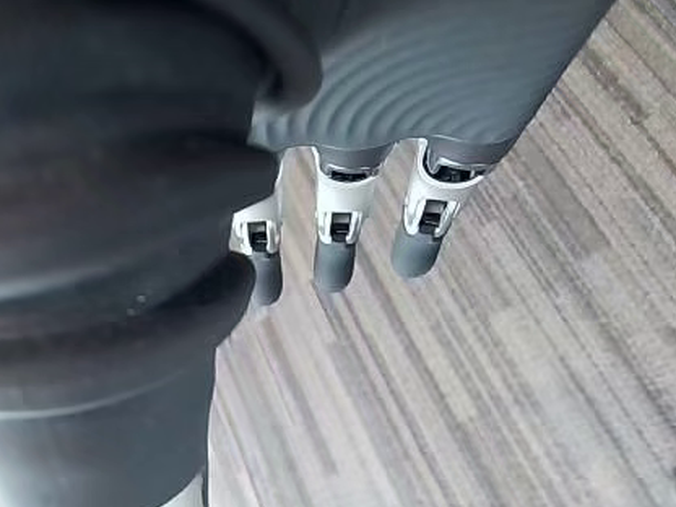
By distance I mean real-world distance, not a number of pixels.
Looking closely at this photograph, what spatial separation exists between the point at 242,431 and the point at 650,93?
70.7 cm

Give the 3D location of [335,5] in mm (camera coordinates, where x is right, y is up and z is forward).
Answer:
(-1, 30, 65)

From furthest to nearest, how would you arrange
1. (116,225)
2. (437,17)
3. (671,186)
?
1. (671,186)
2. (437,17)
3. (116,225)

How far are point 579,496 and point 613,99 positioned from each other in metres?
0.42

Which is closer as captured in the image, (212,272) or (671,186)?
(212,272)

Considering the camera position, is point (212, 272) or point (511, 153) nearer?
point (212, 272)

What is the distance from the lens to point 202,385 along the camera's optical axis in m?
0.06

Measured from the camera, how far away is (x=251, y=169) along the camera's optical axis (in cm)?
6.2

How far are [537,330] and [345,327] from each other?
0.838 ft

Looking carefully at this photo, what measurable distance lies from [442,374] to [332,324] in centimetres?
18.2

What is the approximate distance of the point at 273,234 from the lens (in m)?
0.14

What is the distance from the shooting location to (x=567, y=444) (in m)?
0.55

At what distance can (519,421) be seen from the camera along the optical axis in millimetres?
575

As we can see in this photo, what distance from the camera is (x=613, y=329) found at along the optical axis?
0.54 m

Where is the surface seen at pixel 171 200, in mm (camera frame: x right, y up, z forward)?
(-17, 6, 50)

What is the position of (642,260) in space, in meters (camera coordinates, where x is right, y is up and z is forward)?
(0.303, -0.011, 0.540)

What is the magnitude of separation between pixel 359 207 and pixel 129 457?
0.385 ft

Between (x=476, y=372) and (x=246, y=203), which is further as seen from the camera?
(x=476, y=372)

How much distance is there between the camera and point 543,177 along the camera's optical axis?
602 millimetres

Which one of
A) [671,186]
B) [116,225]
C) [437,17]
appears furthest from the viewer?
[671,186]

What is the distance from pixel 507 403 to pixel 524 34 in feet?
1.87

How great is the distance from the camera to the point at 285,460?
0.75m

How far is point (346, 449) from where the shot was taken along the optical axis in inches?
27.30
